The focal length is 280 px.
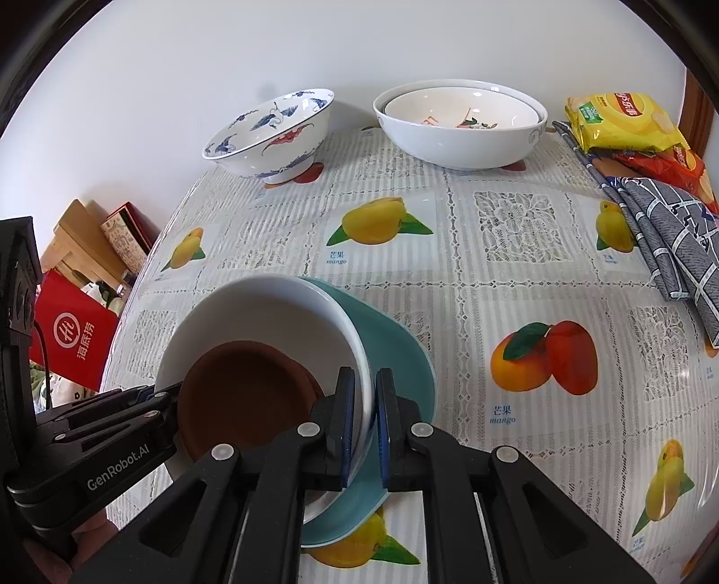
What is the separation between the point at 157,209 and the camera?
51.1 cm

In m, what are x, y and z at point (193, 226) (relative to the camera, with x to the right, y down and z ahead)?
(-0.237, -0.110, 0.319)

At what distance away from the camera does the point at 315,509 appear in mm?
78

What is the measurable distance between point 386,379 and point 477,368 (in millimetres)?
90

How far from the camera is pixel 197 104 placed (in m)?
0.313

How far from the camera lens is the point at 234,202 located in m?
0.320

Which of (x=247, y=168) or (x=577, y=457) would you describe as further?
(x=247, y=168)

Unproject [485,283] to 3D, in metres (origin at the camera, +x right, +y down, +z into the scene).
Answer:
(0.088, -0.016, 0.188)

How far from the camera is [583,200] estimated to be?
202 millimetres

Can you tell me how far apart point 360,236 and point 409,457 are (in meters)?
0.190

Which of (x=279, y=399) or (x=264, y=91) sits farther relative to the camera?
(x=264, y=91)

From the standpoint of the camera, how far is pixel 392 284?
0.204 meters

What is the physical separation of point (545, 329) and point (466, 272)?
0.239ft

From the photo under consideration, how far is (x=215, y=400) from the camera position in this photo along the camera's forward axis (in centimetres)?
11.0

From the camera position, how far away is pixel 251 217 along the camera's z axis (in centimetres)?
28.9

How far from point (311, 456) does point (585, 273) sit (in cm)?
22.9

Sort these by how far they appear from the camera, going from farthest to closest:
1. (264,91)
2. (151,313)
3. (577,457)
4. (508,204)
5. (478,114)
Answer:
1. (264,91)
2. (478,114)
3. (151,313)
4. (508,204)
5. (577,457)
